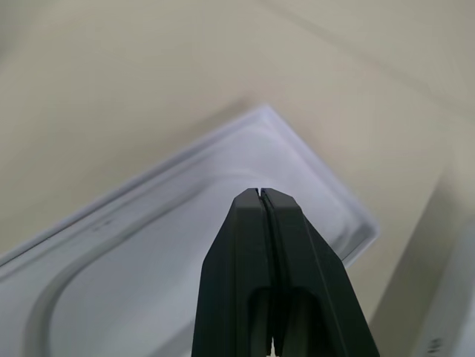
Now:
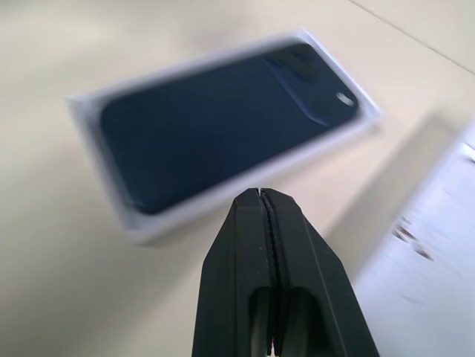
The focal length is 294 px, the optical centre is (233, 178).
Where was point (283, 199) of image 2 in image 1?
on the gripper
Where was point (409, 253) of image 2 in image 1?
out of view
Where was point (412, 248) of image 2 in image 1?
out of view
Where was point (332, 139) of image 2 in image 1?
hidden
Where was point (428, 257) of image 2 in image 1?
out of view
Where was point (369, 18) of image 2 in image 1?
[358, 63]
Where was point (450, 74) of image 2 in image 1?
[462, 135]
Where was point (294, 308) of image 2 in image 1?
on the gripper
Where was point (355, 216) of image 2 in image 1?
out of view
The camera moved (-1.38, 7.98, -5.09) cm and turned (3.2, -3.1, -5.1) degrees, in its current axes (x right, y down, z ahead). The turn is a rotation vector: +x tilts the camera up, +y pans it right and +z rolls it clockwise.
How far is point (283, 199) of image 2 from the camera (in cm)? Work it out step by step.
Same point in image 1: it moves with the camera, so can't triangulate
Depth ≈ 8.3 cm
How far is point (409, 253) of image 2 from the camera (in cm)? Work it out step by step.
Same point in image 1: out of view, so can't triangulate
Depth ≈ 16.0 cm
